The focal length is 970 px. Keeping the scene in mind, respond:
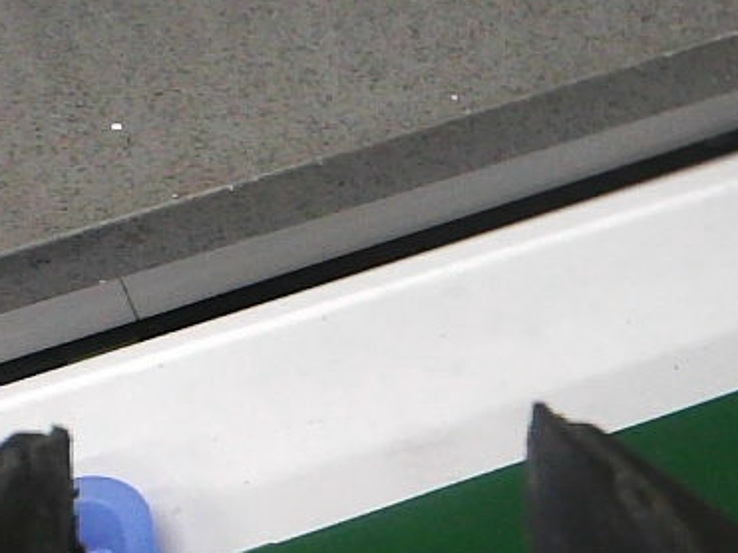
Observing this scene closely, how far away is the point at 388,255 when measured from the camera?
59.0 centimetres

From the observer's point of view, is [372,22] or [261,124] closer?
[261,124]

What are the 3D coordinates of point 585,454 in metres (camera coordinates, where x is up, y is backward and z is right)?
(-0.018, -0.103, 0.022)

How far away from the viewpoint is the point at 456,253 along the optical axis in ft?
1.91

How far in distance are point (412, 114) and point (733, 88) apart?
0.602 feet

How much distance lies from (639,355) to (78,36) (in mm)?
397

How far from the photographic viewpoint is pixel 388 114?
52.8 cm

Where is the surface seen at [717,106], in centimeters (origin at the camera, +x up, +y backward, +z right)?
(10.0, -59.2, 20.3)

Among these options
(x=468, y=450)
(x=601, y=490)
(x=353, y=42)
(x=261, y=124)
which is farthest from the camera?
(x=353, y=42)

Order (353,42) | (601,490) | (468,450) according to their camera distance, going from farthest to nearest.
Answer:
(353,42)
(468,450)
(601,490)

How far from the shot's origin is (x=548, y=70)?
537 mm

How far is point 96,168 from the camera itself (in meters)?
0.53

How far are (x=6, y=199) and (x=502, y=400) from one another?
0.934 ft

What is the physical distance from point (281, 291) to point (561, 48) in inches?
8.29

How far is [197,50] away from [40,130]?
108mm

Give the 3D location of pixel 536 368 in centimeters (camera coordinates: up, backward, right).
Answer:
(-4.8, -51.8, 8.7)

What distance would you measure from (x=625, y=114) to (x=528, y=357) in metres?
0.15

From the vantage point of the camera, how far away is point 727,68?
0.55m

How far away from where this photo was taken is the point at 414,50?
566mm

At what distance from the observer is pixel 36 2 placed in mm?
660

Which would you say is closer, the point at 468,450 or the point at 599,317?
the point at 468,450

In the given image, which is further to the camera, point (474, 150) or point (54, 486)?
point (474, 150)

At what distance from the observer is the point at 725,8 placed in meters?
0.55
